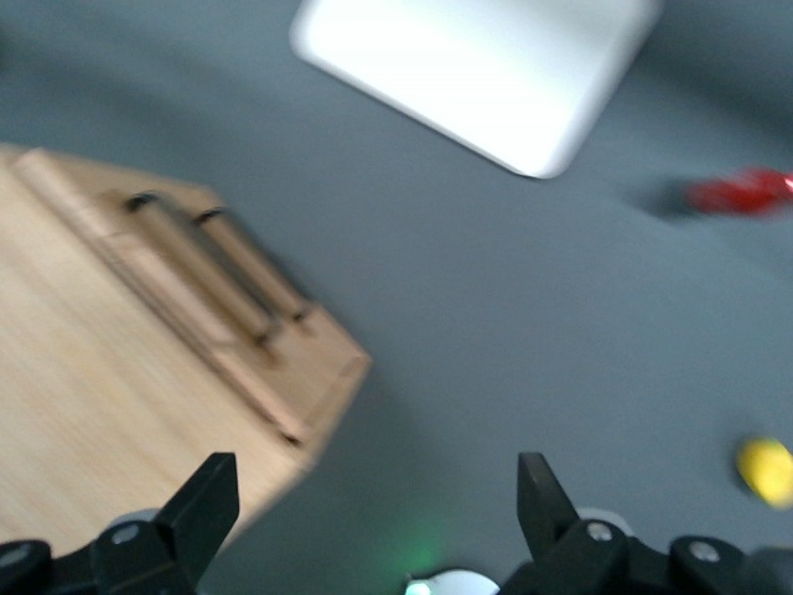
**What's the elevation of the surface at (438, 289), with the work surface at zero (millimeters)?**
It's 0 mm up.

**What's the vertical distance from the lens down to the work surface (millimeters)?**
It's 667 mm up.

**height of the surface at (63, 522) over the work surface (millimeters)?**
It's 371 mm up.

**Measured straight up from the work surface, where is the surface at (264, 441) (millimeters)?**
It's 367 mm up.

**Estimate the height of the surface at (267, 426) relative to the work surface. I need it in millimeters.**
It's 363 mm up.

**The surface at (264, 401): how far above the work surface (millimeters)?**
Its height is 358 mm.

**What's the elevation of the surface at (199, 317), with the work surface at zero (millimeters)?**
It's 358 mm up.

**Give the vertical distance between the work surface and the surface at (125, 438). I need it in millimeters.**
It's 370 mm up.

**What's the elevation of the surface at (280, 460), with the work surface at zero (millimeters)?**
Its height is 368 mm.

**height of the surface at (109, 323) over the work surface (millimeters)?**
It's 369 mm up.

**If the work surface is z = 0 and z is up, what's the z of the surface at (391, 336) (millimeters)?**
It's 0 mm up.

